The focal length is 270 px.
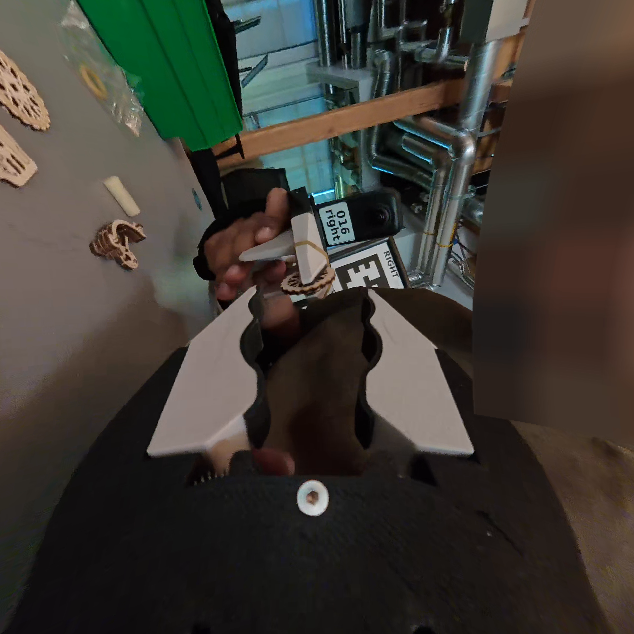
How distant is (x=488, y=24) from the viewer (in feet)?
5.894

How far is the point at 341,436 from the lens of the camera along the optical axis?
0.795 feet

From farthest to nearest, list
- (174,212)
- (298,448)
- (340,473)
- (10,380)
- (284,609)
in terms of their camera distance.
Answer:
(174,212), (298,448), (340,473), (10,380), (284,609)

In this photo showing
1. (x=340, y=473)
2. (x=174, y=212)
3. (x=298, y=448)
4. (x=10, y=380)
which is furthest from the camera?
(x=174, y=212)

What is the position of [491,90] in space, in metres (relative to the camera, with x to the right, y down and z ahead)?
(1.542, -2.007, 2.355)

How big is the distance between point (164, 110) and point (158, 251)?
19.8 cm

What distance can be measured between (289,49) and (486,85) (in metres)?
4.697

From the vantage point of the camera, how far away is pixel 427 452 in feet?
0.203

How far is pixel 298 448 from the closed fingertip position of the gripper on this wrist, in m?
0.166

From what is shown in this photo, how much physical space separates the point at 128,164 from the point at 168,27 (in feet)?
0.466

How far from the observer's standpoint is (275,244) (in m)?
0.187

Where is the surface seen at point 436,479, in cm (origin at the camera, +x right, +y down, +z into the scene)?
(2.5, 3.5, 5.7)

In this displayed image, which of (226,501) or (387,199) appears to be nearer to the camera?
(226,501)

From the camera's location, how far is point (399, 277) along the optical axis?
87.3cm

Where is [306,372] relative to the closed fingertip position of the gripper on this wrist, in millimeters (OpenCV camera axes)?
(-13, 81, 164)

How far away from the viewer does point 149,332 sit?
0.589 ft

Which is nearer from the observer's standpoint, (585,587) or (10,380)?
(585,587)

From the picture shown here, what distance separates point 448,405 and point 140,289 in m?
0.199

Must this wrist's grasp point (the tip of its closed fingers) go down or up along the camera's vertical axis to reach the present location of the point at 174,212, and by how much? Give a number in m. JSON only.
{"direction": "up", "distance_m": 0.102}

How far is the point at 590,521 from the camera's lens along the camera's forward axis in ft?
0.591

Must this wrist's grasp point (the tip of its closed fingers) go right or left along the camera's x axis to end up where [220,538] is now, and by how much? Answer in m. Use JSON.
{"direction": "left", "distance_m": 0.016}

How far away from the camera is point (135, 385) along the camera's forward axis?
0.498 ft

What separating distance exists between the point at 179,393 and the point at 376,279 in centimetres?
83.6

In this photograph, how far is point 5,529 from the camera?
0.078 metres

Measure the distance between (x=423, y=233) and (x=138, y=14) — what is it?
3.116m

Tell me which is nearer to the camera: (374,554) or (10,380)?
(374,554)

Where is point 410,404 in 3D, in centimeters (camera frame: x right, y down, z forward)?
(2.6, 2.4, 7.3)
